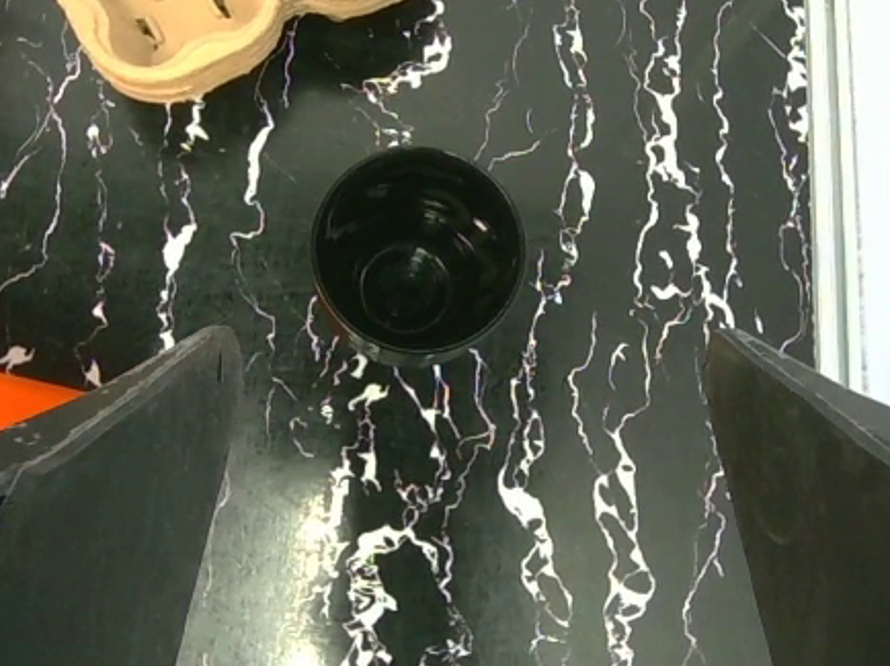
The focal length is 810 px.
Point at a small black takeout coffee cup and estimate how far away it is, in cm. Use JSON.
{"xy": [419, 244], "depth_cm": 41.7}
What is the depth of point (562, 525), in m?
0.45
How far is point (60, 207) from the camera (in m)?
0.45
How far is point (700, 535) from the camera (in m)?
0.46
